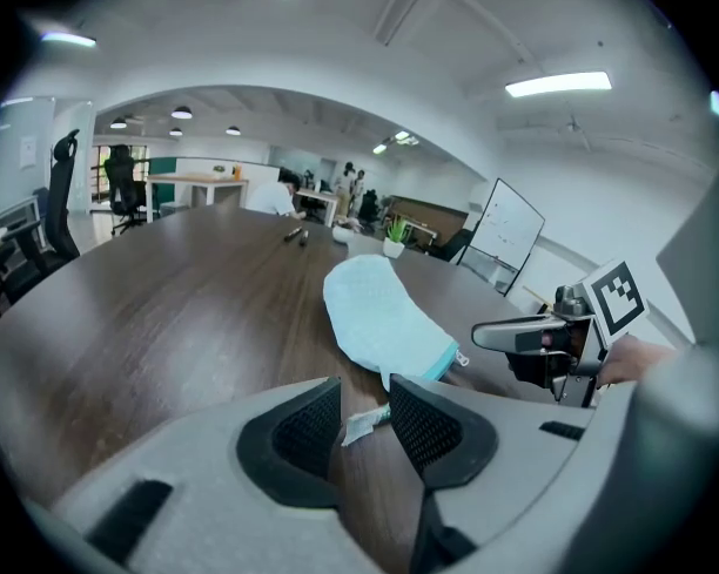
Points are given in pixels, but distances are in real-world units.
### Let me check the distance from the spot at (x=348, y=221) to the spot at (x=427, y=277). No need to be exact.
27 centimeters

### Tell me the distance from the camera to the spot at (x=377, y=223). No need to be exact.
551 centimeters

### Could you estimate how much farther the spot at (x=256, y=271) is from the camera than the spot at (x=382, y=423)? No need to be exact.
13 centimeters

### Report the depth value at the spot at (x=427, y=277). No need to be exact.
48 centimeters

